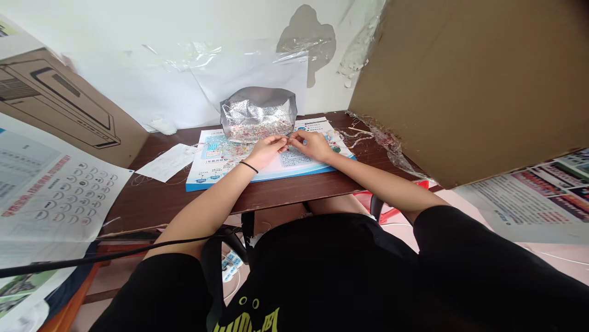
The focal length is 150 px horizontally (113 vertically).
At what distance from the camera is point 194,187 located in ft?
1.113

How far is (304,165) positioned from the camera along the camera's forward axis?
37.3 centimetres

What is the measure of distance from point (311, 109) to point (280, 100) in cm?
13.8

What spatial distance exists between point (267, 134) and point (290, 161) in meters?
0.152

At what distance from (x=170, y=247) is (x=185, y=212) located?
0.061 meters

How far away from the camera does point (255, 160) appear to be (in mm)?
317

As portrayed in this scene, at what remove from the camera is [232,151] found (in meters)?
0.409

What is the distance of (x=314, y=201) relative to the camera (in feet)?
1.718

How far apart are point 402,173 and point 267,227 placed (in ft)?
1.362

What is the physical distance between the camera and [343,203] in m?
0.463

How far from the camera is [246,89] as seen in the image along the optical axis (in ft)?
1.208

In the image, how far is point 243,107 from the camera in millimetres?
419

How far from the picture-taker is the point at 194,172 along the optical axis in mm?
366

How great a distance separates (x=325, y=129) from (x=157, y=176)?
1.613 feet

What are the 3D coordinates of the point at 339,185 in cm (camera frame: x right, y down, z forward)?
(10.8, 5.8, 33.5)

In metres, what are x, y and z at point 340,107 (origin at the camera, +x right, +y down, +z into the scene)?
(0.176, -0.285, 0.537)

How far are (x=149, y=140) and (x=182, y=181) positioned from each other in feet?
0.874

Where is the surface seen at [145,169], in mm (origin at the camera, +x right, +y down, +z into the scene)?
(-383, 10, 382)
